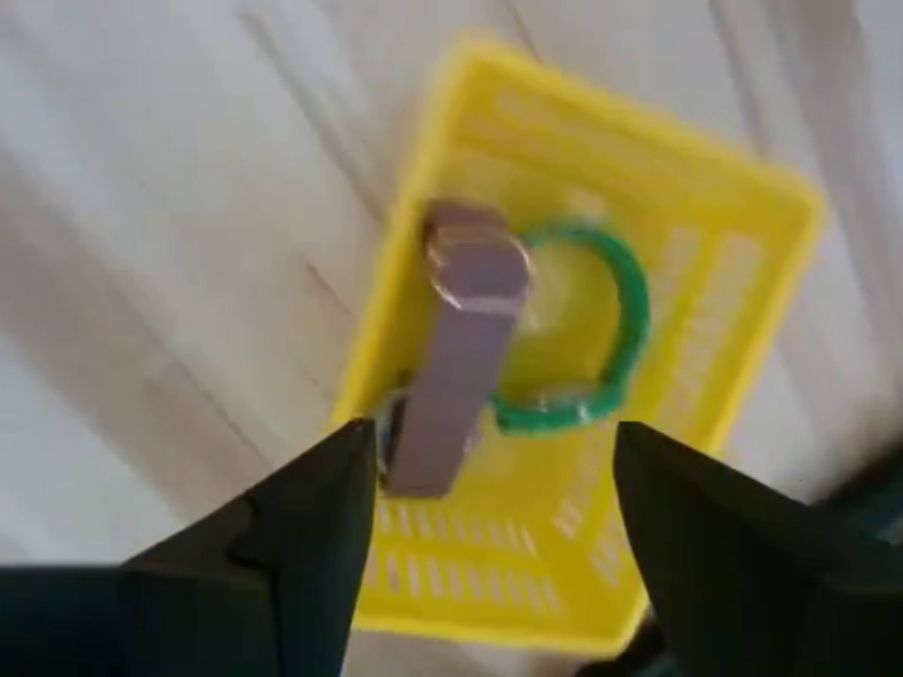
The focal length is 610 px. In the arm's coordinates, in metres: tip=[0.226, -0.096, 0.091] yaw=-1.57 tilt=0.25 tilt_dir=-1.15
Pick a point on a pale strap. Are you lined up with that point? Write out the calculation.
Pale strap: pixel (454, 358)
Going straight down, the gripper lands at: (427, 355)
Gap right in the image ≈ 0.008 m
Gap up in the image ≈ -0.002 m
Image right, in the arm's axes = (cos(yaw), sin(yaw)) = (cos(-1.57), sin(-1.57)) = (0.001, -1.000)
Image up, in the arm's axes = (-sin(yaw), cos(yaw)) = (1.000, 0.001)
Move = gap right · image right + gap up · image up = 0.008 · (0.001, -1.000) + (-0.002) · (1.000, 0.001) = (-0.002, -0.008) m
New position = tip + move = (0.226, -0.096) + (-0.002, -0.008) = (0.224, -0.104) m
Distance to move = √((-0.002)² + (-0.008)²) = 0.008 m
Lined up (within 0.02 m)? 0.008 < 0.02, so yes
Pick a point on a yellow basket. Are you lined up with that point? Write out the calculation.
Yellow basket: pixel (721, 283)
Going straight down, the gripper lands at: (427, 355)
Gap right in the image ≈ 0.096 m
Gap up in the image ≈ 0.015 m
Image right, in the arm's axes = (cos(yaw), sin(yaw)) = (cos(-1.57), sin(-1.57)) = (0.001, -1.000)
Image up, in the arm's axes = (-sin(yaw), cos(yaw)) = (1.000, 0.001)
Move = gap right · image right + gap up · image up = 0.096 · (0.001, -1.000) + 0.015 · (1.000, 0.001) = (0.015, -0.096) m
New position = tip + move = (0.226, -0.096) + (0.015, -0.096) = (0.241, -0.192) m
Distance to move = √(0.015² + (-0.096)²) = 0.097 m
Lined up (within 0.02 m)? 0.097 ≥ 0.02, so no
